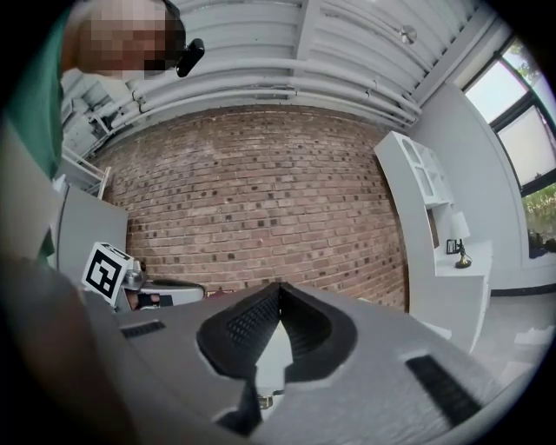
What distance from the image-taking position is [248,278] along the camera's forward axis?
2.350ft

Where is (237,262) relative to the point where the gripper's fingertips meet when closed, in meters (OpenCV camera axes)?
(-0.243, 0.210, 0.625)

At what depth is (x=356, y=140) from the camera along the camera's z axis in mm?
1105

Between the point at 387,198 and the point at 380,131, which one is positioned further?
the point at 380,131

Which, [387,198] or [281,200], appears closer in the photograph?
[281,200]

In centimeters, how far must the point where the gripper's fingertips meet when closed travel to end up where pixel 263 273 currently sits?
68.9

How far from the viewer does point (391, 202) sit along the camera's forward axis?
973mm

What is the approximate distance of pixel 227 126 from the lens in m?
0.97

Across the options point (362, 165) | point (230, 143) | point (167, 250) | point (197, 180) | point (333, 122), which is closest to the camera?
point (167, 250)

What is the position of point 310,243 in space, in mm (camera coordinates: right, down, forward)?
(194, 160, 807)

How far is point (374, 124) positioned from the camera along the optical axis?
1.26 m

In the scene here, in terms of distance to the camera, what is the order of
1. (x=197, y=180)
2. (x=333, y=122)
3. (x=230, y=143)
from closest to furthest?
(x=197, y=180)
(x=230, y=143)
(x=333, y=122)

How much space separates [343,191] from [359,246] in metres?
0.42

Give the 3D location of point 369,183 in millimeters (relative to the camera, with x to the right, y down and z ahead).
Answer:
(774, -300, 984)

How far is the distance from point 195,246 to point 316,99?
175.7 centimetres

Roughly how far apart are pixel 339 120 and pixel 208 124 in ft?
4.36

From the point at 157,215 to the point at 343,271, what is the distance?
1.35 metres

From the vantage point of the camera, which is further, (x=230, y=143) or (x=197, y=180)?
(x=230, y=143)

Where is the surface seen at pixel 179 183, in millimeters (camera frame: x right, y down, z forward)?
(-737, -255, 807)

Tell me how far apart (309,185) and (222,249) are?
71.6cm

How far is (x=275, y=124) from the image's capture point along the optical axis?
1029 millimetres

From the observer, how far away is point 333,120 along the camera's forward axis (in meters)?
1.15

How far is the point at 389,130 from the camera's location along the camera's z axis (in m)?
1.29

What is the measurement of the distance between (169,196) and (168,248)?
366 millimetres

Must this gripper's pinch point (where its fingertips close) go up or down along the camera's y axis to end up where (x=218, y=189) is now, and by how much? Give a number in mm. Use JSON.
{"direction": "up", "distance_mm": 246}

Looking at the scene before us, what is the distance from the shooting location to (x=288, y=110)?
110.4 cm

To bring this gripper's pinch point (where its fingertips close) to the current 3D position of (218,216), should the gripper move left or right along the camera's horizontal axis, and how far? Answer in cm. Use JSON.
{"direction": "left", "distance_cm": 38.2}
